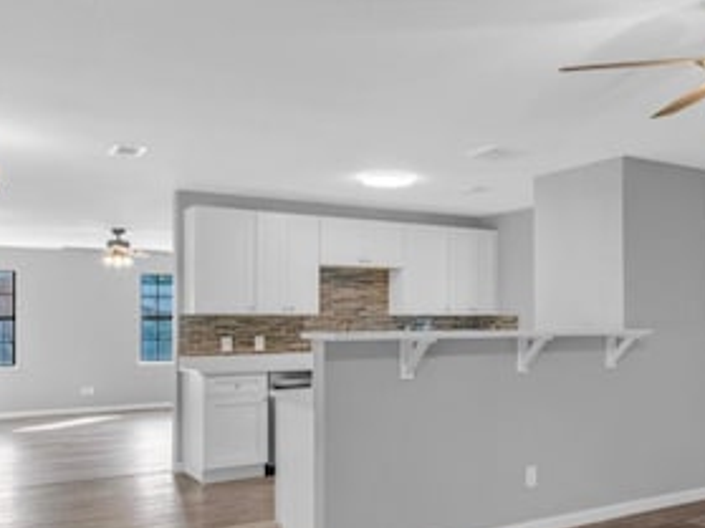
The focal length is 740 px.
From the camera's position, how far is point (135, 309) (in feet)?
38.4

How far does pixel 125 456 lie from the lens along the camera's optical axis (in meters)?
7.41

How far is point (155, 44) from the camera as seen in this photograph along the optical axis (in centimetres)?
307

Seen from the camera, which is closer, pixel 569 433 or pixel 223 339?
pixel 569 433

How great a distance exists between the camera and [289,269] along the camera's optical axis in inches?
263

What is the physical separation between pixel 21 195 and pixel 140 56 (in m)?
4.01

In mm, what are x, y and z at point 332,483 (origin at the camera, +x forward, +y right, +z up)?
(3757, -95, -1141)

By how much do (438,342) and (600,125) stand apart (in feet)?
5.00

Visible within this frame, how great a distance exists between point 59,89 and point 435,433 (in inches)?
101

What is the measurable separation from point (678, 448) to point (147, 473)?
4403mm

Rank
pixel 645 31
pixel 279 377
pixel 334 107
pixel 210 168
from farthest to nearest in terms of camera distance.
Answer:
pixel 279 377 → pixel 210 168 → pixel 334 107 → pixel 645 31

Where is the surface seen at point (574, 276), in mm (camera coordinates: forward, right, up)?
(5210, 1612, -100)

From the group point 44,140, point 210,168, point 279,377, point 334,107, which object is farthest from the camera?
point 279,377

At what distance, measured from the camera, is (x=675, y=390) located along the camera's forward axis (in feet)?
16.3

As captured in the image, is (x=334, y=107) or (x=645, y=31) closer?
(x=645, y=31)

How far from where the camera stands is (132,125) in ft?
14.1

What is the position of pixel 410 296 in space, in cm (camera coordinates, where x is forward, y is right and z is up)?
(712, 58, -34)

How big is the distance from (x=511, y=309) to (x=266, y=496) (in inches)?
124

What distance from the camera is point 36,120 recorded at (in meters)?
4.18

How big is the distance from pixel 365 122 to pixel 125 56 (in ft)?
4.54

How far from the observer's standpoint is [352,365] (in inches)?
153

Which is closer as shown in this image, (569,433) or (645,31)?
(645,31)

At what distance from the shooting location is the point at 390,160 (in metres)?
5.10
